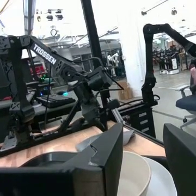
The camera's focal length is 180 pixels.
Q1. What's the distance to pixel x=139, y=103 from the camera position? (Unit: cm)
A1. 89.3 centimeters

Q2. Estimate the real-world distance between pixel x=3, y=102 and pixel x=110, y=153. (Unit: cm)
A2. 118.8 centimeters

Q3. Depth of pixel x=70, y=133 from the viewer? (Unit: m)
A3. 0.757 meters

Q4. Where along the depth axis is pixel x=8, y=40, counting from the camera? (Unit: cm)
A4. 63.8 centimeters

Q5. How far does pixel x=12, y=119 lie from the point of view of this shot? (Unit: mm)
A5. 700 millimeters

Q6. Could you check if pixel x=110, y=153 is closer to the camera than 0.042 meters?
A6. no

